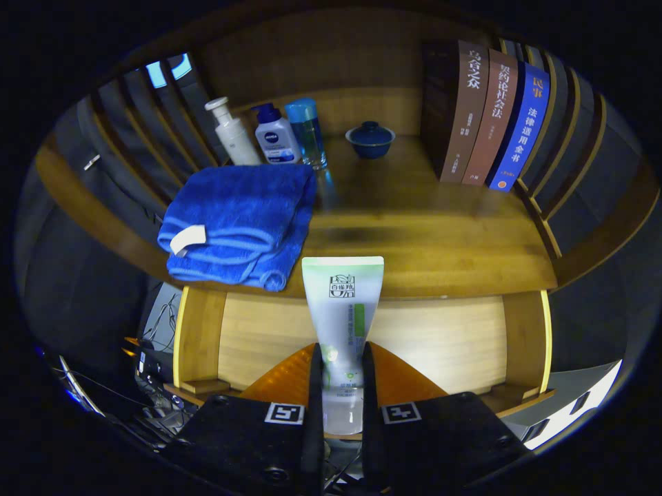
> Which is farther out, the spot at (223, 371) or the spot at (271, 282)? Answer in JSON.
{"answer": "spot at (223, 371)"}
> the depth at the spot at (452, 359)? Report lengths in millimetres. Answer in JSON.
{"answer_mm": 256}
> For the log: distance between the spot at (500, 138) and the spot at (237, 375)? Report lengths in millimetres. Answer in JSON.
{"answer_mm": 559}
> Which has the larger depth value, the spot at (387, 91) or the spot at (341, 285)? Answer in JSON.
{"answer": "spot at (387, 91)"}
> How much further from the lens than the spot at (500, 138) is the spot at (237, 375)? Report lengths in millimetres. Answer in JSON.
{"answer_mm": 111}
